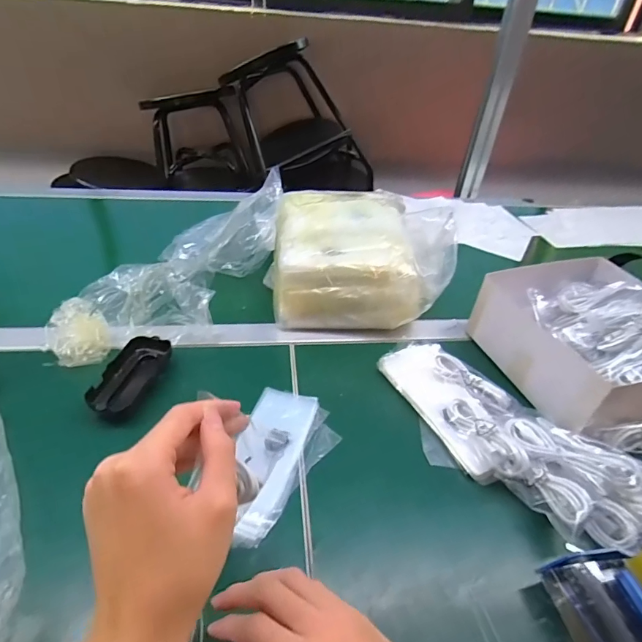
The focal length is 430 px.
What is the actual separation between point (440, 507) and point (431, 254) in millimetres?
305

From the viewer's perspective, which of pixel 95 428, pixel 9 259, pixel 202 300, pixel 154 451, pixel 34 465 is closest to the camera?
pixel 154 451

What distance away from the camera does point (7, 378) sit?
465mm

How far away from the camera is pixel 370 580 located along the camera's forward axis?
0.350 m

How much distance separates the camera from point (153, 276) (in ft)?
1.756

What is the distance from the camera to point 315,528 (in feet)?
1.250

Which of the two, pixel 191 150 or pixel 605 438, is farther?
pixel 191 150

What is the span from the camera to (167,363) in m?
0.514

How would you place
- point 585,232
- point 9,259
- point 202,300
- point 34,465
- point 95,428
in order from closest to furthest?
point 34,465 < point 95,428 < point 202,300 < point 585,232 < point 9,259

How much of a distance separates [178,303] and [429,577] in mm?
392

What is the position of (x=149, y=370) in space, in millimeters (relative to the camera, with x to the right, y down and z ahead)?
(-199, 57, 495)

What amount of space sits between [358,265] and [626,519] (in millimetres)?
367

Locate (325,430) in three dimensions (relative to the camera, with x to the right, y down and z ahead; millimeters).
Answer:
(5, 117, 457)

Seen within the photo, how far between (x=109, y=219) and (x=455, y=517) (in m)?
1.872

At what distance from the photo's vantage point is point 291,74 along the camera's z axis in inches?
57.91

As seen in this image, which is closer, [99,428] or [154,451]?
[154,451]

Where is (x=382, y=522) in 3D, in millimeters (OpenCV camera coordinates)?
(56, 183, 389)

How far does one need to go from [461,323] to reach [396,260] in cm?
15.7

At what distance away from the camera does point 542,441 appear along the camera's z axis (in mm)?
421

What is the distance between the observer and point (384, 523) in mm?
387

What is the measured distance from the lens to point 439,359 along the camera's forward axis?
51.6 cm

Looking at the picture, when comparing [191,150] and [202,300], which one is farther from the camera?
[191,150]

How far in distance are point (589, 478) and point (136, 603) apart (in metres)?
0.368
